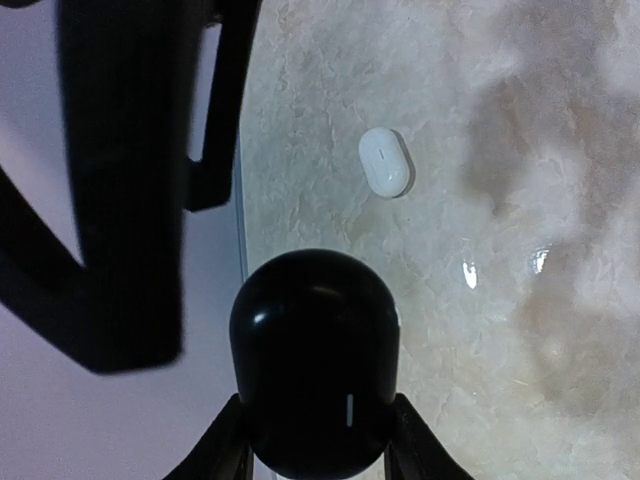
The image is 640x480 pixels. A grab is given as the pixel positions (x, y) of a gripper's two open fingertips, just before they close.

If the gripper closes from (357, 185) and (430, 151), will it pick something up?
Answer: Yes

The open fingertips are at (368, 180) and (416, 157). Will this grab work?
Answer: Yes

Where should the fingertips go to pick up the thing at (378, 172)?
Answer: [[359, 182], [425, 149]]

